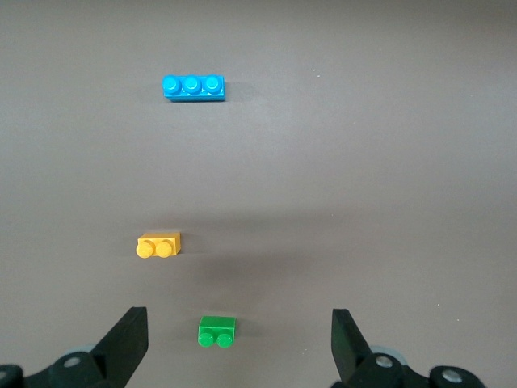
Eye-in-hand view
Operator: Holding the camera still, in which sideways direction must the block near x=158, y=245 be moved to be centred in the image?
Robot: right
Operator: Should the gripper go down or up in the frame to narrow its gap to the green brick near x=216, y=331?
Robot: down
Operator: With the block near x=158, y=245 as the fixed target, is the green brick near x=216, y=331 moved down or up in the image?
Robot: up
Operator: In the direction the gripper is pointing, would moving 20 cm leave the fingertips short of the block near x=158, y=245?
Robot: yes
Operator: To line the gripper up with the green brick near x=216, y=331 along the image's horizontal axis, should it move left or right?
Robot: left
